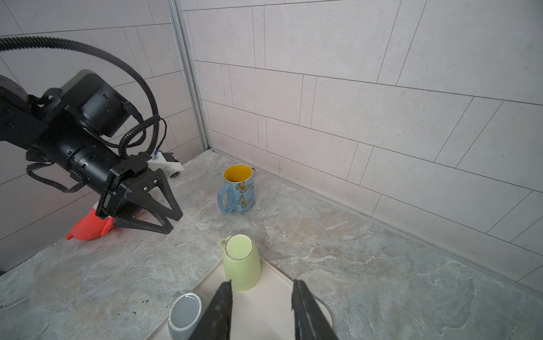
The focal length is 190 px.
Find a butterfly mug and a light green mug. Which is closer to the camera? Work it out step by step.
Butterfly mug: pixel (238, 188), depth ≈ 53.7 cm
Light green mug: pixel (240, 252), depth ≈ 37.7 cm
Compare the depths: 37.7 < 53.7
Answer: light green mug
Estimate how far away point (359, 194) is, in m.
0.575
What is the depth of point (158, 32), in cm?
62.5
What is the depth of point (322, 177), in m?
0.626
